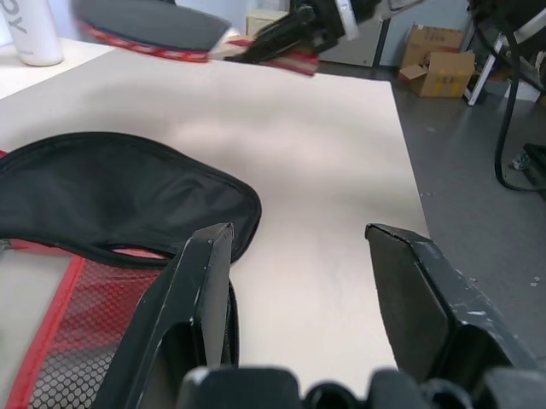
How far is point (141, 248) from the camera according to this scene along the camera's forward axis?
0.860 feet

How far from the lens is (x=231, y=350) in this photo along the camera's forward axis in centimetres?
21.0

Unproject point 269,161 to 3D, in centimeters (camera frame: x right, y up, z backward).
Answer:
(-0.4, 5.4, -39.6)

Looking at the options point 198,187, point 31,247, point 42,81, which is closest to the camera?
point 31,247

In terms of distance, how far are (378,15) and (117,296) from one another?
1.047ft

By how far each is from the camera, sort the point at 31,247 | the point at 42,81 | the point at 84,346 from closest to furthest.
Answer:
the point at 84,346
the point at 31,247
the point at 42,81

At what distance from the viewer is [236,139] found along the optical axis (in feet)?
1.41

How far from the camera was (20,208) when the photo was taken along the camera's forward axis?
0.29 metres

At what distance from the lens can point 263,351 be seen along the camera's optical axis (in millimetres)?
216

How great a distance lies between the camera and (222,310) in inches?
3.11

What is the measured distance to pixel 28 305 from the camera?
0.23 m

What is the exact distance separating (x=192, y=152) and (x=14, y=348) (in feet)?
0.83

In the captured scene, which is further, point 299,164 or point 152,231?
point 299,164

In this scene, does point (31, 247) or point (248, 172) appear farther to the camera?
point (248, 172)

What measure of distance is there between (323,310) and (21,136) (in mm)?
399

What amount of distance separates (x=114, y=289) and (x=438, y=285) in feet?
0.73

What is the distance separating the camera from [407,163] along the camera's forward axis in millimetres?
415

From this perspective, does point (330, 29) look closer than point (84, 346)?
No

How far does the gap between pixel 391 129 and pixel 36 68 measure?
0.61m

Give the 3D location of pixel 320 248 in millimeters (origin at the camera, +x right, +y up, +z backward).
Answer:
(41, -36, -293)

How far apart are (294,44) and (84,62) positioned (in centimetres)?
50.2

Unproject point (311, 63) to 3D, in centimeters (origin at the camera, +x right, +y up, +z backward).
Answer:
(3.9, 14.4, -33.4)

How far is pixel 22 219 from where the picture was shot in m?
0.28
